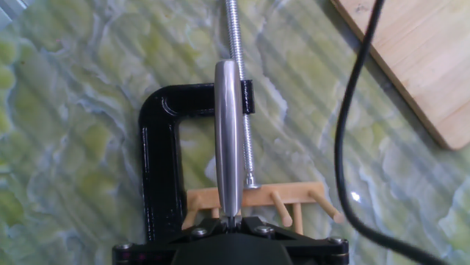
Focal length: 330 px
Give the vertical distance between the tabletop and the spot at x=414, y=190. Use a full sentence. Measured up from the tabletop, the spot at x=414, y=190 is at 0.0 cm.
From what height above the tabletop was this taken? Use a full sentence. The lens's height over the tabletop is 39.0 cm.
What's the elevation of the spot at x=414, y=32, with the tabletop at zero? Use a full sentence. Relative to the tabletop, the height of the spot at x=414, y=32 is 1.6 cm.
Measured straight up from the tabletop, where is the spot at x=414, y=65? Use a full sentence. The spot at x=414, y=65 is 1.6 cm above the tabletop.
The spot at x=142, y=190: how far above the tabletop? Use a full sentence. Measured up from the tabletop, the spot at x=142, y=190 is at 0.0 cm.
